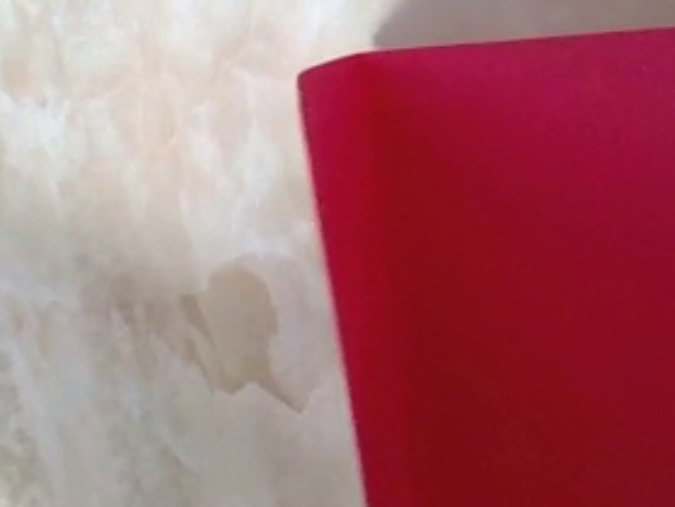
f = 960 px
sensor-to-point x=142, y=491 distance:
25.3 cm
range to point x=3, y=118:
27.9 cm
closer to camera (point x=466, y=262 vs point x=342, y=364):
Point x=466, y=262
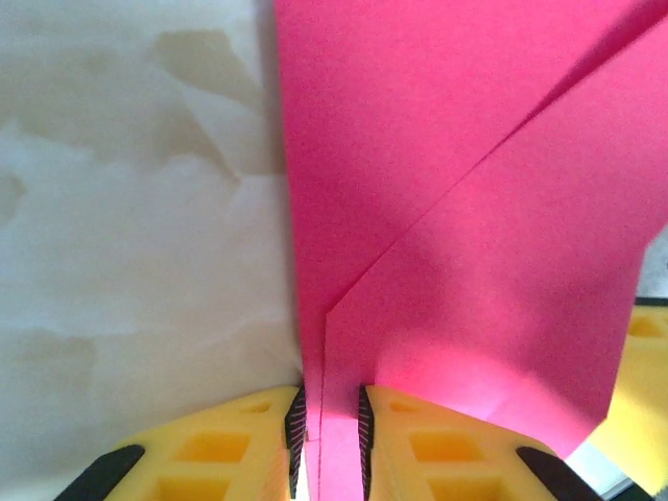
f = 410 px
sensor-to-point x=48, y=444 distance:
6.8 cm
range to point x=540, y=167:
7.6 cm
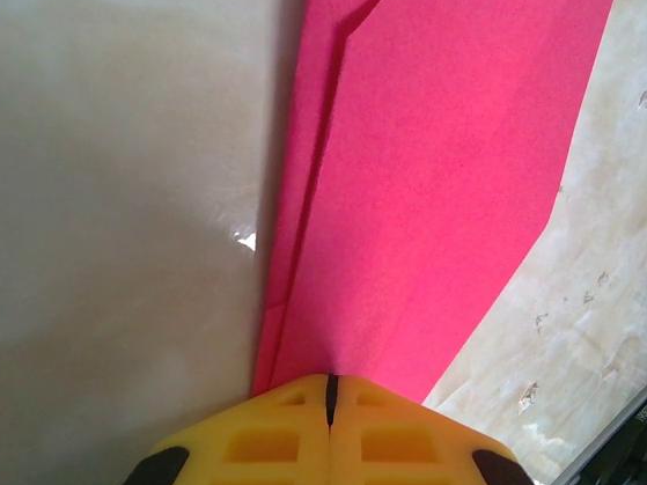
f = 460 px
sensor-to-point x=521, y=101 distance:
10.0 cm
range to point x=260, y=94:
6.2 cm
